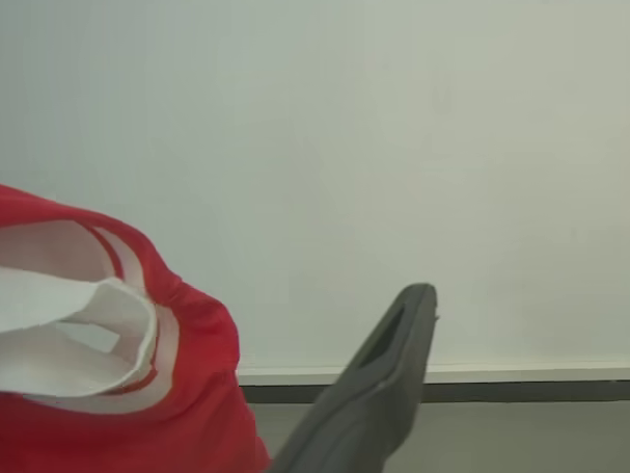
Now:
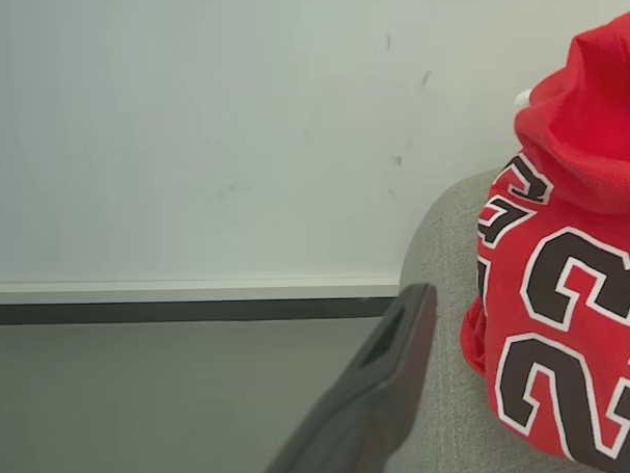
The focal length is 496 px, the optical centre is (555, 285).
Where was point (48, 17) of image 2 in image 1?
[374, 175]
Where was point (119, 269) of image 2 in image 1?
hidden
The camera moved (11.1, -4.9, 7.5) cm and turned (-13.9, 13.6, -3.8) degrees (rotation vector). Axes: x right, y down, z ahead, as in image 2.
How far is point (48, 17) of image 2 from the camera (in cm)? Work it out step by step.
In image 1: (374, 175)
Lens distortion: too large to triangulate
Estimated depth ≈ 40.5 cm
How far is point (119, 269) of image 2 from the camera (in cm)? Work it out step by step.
In image 1: hidden, so can't triangulate
Estimated depth ≈ 58.9 cm
